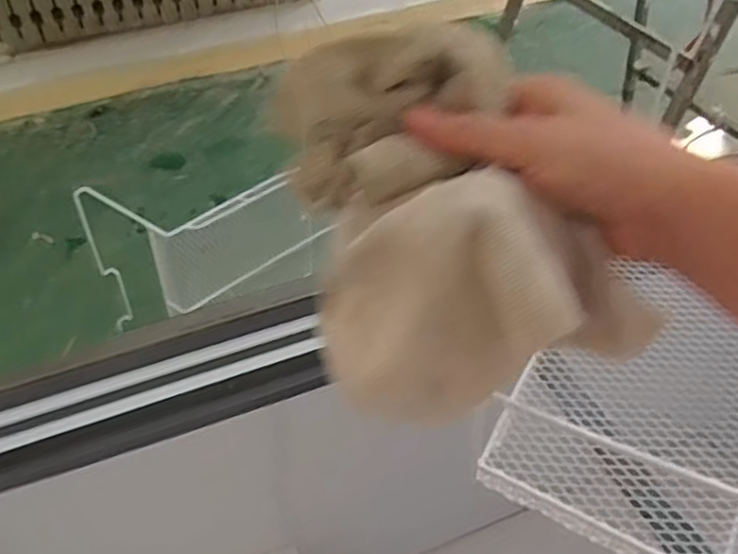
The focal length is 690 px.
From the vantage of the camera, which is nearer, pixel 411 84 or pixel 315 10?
pixel 411 84

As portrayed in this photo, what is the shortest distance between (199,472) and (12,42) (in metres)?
1.98

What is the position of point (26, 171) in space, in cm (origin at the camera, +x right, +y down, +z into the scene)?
(-125.1, -38.5, 247.6)

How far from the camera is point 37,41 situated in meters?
2.39

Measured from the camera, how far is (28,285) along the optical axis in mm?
2076

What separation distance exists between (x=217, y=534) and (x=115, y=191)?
167.0 cm

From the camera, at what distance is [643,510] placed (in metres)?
0.60

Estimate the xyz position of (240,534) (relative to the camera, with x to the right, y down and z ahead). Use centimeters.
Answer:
(-19.7, 39.3, 105.1)

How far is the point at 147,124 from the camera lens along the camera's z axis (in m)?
2.69

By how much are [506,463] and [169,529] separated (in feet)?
2.06

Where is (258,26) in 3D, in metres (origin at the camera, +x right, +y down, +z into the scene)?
(-0.435, -0.979, 2.702)

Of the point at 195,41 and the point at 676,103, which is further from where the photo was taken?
the point at 195,41

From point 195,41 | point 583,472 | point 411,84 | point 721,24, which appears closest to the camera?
point 411,84

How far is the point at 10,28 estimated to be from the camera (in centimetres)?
233.4

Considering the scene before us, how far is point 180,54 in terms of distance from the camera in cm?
275.2

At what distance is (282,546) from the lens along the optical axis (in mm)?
1049

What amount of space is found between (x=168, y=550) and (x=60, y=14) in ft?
6.69

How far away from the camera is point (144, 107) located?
9.045 ft

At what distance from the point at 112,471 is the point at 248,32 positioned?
2.10 metres

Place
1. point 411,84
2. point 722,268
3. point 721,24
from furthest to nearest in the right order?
point 721,24 > point 411,84 > point 722,268

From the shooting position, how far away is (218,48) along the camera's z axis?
275.3 centimetres

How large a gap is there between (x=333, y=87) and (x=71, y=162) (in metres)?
2.48

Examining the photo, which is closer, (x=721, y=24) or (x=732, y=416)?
(x=732, y=416)
